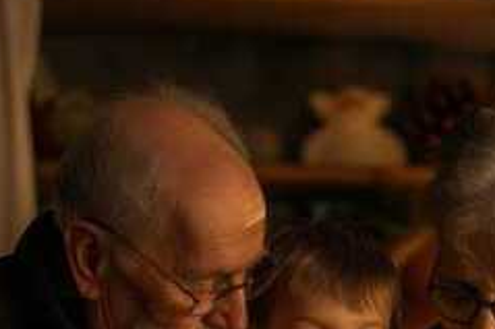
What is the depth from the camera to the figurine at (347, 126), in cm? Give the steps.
Edges: (301, 148), (405, 148)
Actual size across the line of sight: about 22.3 cm
Apparent size = 405 - 301 = 104 px
Focal length: about 1610 px
Distance = focal length * actual size / apparent size = 1610 * 22.3 / 104 = 345.2 cm
